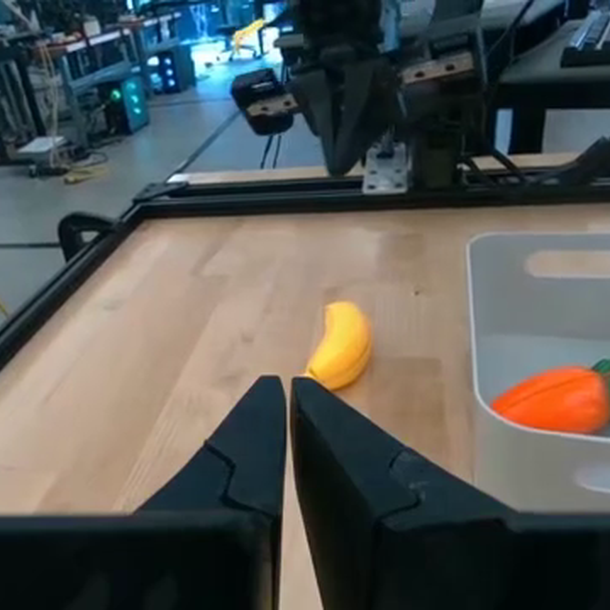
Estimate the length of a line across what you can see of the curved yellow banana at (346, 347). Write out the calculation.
Real size ≈ 3.4 cm
Endpoints: (322, 340), (369, 355)
Size in the image = √((369 - 322)² + (355 - 340)²) = 49 px
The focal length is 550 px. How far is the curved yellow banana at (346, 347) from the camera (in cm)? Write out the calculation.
Distance = focal length · real size / size in the image = 550 · 3.4 / 49 = 38.2 cm
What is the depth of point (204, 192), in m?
0.71
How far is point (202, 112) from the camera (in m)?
4.83
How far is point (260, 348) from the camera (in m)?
0.43
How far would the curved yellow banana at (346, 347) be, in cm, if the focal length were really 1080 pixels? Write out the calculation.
Distance = focal length · real size / size in the image = 1080 · 3.4 / 49 = 74.9 cm
